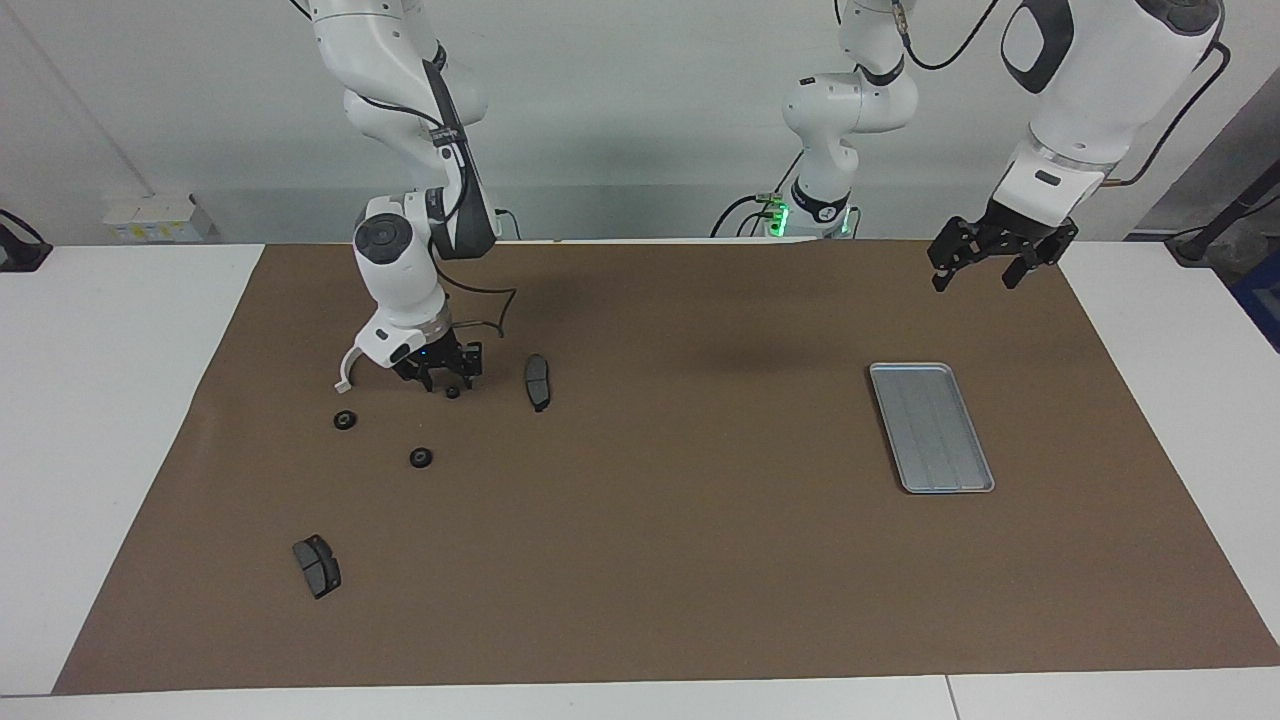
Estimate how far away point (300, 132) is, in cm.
170.1
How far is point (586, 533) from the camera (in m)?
0.892
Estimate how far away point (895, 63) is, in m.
1.056
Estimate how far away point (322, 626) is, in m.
0.809
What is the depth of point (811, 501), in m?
0.925
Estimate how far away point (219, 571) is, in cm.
84.7
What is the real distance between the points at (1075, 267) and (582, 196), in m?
1.317
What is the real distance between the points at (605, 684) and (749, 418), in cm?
45.2
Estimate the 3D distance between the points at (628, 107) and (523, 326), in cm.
87.8
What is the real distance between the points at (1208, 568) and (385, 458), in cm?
122.4
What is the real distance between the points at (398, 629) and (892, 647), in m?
0.650
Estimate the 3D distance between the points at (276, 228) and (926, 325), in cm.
192.7
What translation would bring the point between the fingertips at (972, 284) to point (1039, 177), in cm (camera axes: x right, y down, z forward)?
-4.0, -7.6, -18.8
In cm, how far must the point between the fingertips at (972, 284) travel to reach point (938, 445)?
32.3
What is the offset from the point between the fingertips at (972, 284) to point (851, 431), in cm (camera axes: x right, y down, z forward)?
-6.8, 20.9, 23.8
